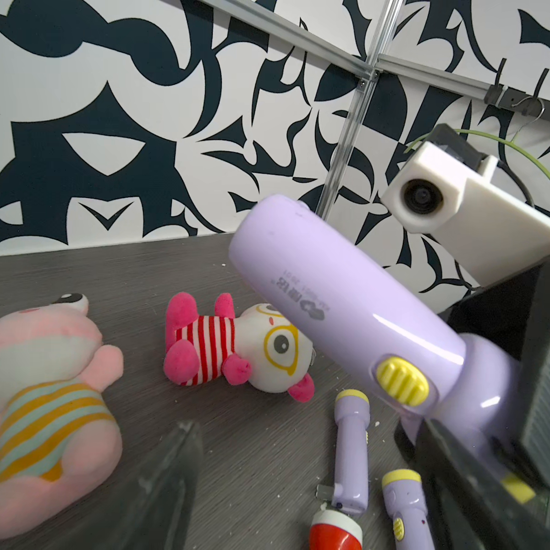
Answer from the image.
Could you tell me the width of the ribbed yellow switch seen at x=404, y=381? 1.7 centimeters.
